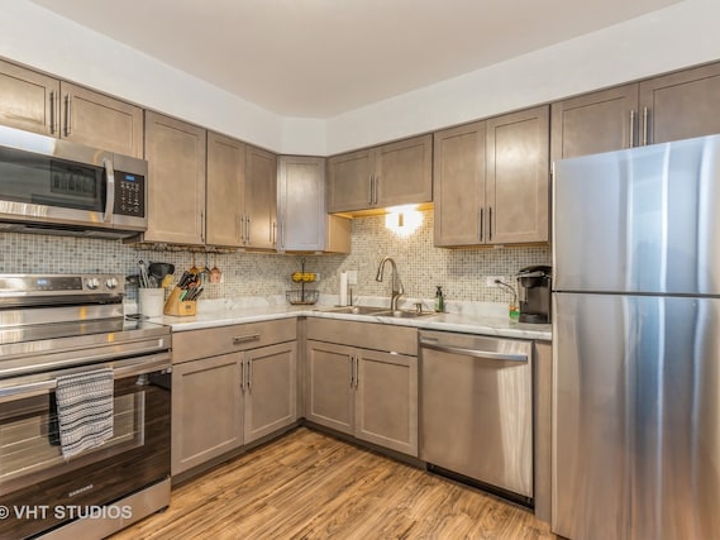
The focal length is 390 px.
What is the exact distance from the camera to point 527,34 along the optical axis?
205cm

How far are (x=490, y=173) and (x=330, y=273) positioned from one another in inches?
67.8

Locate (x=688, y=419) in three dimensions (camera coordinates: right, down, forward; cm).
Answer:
(124, 56, 147)

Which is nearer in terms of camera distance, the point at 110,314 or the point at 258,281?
the point at 110,314

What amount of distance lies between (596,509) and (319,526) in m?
1.24

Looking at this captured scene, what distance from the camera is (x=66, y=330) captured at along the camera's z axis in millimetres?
1729

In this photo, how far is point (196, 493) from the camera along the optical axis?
2.11 m

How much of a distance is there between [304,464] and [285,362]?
68 cm

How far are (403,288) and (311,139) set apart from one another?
4.67 ft

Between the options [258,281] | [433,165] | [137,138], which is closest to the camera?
[137,138]

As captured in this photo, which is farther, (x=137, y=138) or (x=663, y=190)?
(x=137, y=138)

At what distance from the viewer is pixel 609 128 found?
1.99m

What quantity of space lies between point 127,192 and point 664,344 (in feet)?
8.54

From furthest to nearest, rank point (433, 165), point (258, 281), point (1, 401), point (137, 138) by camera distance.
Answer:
point (258, 281) > point (433, 165) > point (137, 138) > point (1, 401)

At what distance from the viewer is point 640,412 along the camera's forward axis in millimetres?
1553

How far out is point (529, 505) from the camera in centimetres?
201

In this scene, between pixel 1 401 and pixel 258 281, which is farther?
pixel 258 281

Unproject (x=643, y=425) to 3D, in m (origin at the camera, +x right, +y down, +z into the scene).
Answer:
(1.13, 0.62, 1.55)

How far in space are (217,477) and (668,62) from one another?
10.5ft

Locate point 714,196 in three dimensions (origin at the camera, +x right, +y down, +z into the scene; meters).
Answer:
(1.30, -0.27, 1.43)

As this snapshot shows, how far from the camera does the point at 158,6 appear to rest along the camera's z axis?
5.97 feet

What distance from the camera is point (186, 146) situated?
2461 millimetres

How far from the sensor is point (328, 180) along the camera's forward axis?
10.4 ft
